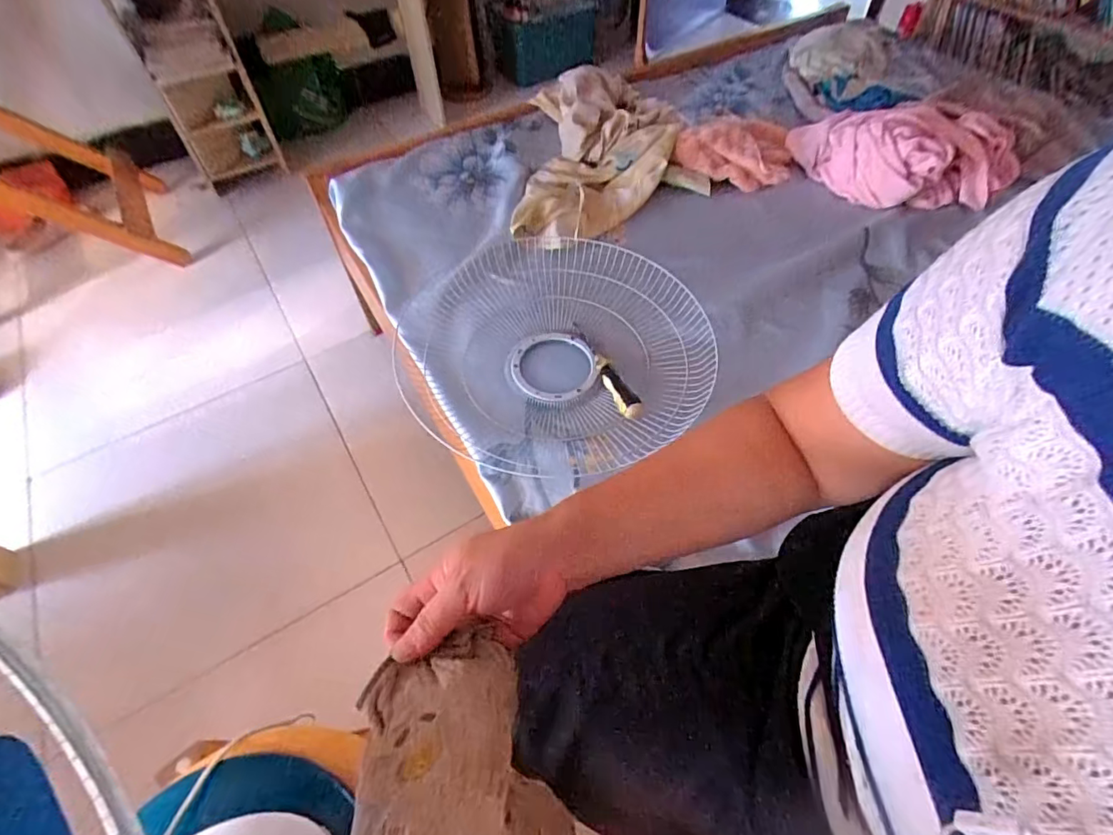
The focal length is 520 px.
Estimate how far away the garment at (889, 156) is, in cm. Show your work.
Edges: (789, 151), (1018, 156)
Real span ~ 43.0 cm
Apparent span = sqrt((1018 - 789)**2 + (156 - 151)**2) = 229 px
Depth = focal length * real span / apparent span = 520 * 43.0 / 229 = 97.6 cm
